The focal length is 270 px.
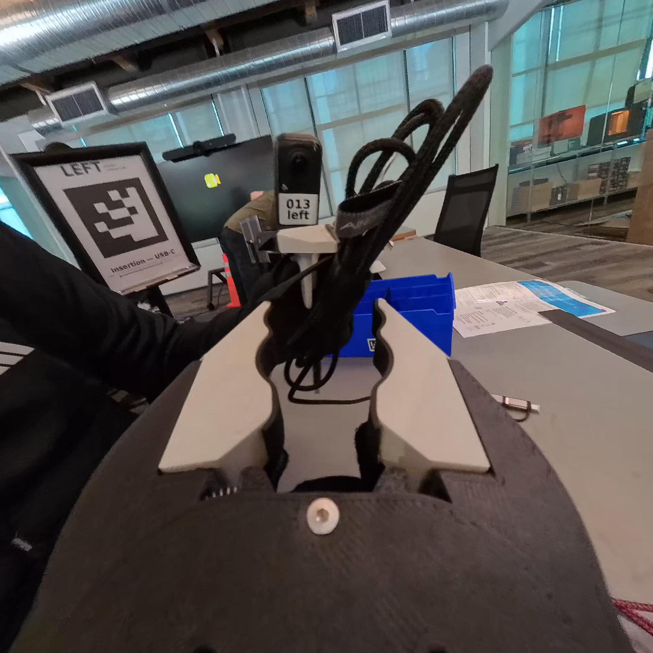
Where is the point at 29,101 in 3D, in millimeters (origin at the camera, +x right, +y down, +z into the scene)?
(-4029, -3050, 3720)

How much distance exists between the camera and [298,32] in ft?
12.178

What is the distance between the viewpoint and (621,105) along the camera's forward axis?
4.003m

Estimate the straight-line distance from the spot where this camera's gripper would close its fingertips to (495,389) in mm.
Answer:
375

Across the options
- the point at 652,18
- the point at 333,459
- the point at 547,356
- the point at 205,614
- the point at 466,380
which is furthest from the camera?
the point at 652,18

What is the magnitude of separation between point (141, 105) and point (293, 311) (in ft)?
17.262

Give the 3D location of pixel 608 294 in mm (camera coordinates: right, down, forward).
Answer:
(603, -69, 586)

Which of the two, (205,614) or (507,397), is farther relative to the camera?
(507,397)

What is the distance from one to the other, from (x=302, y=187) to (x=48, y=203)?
64.3 cm

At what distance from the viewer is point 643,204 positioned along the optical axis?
2487mm

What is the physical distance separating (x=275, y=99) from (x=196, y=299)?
11.154 ft

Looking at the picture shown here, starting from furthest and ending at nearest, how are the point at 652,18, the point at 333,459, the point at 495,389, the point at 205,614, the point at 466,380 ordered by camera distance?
the point at 652,18
the point at 495,389
the point at 333,459
the point at 466,380
the point at 205,614

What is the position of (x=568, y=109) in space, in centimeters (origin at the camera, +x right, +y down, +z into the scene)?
(349.1, -314.2, 395.7)

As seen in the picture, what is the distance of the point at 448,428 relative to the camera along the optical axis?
70mm

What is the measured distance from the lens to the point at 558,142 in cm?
408.2

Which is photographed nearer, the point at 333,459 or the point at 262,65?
the point at 333,459

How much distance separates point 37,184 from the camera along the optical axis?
1.819 ft

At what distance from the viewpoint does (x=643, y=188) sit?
2.465m

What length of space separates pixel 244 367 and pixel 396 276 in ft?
3.468

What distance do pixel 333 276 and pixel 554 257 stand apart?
3588 millimetres

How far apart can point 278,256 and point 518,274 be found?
151.9 centimetres

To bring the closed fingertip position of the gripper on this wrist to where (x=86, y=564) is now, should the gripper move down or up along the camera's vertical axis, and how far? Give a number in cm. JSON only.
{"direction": "down", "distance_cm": 5.5}

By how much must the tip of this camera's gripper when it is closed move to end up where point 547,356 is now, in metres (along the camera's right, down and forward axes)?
(0.364, 0.064, 0.298)

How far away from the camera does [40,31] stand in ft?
7.607

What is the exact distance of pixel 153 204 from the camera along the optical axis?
694 mm

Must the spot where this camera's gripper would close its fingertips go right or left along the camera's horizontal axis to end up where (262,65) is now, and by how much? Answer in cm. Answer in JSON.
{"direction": "left", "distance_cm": 82.8}

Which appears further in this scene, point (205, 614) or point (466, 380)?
point (466, 380)
